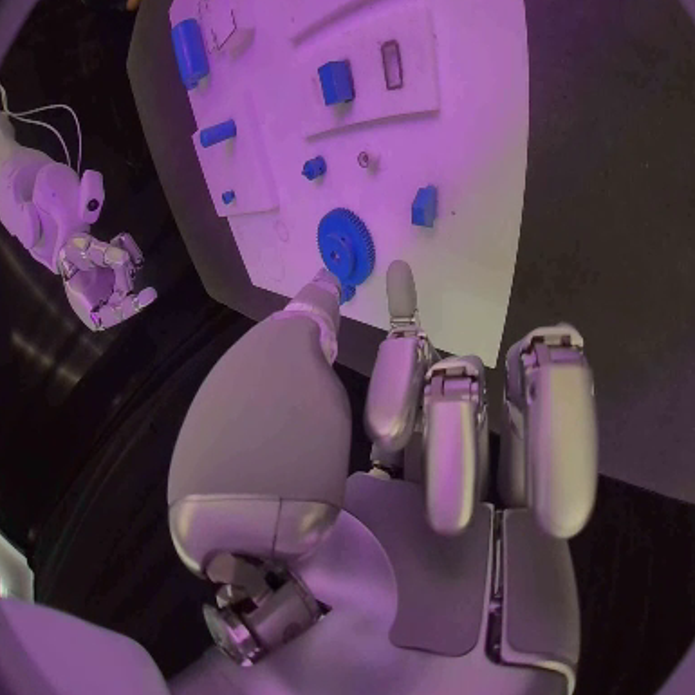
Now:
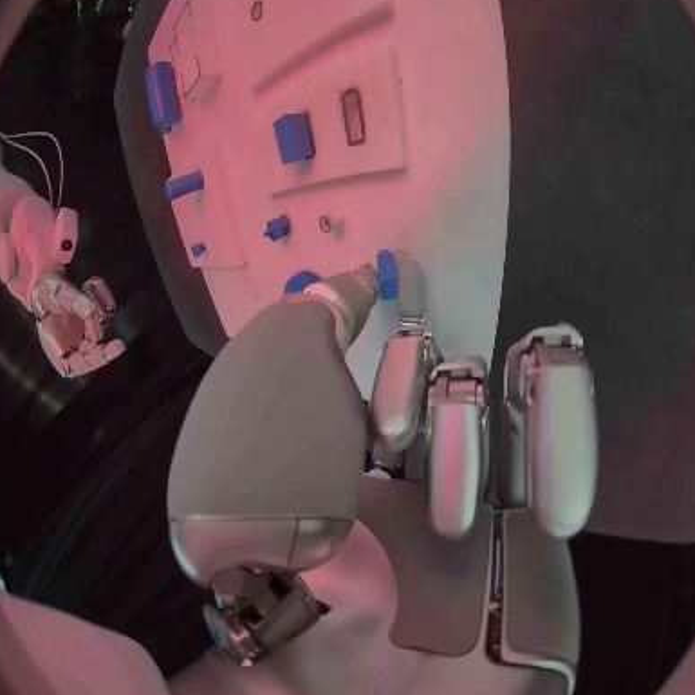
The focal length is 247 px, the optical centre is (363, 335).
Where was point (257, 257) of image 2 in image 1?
[289, 199]
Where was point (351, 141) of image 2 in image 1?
[389, 86]
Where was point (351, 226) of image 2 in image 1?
[386, 164]
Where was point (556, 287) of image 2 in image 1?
[571, 222]
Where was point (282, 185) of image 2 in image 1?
[321, 127]
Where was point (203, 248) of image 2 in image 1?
[232, 195]
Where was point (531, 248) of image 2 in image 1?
[548, 185]
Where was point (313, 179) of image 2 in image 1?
[352, 120]
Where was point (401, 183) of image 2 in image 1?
[435, 123]
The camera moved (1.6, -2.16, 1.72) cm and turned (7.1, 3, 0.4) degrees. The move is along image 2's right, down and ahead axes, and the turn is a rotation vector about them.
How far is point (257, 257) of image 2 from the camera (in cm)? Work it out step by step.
Same point in image 1: (289, 199)
Lens distortion: too large to triangulate
Depth ≈ 23.6 cm
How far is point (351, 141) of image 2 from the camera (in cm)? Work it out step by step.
Same point in image 1: (389, 86)
Lens distortion: too large to triangulate
Depth ≈ 12.4 cm
